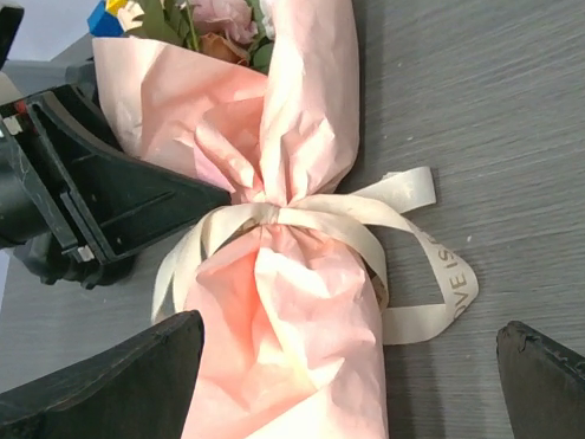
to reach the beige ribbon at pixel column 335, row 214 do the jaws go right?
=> Nope.
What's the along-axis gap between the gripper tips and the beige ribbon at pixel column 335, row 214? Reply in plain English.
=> Along the gripper's pointing direction, the beige ribbon at pixel column 335, row 214 lies ahead of the fingertips by 15.6 cm.
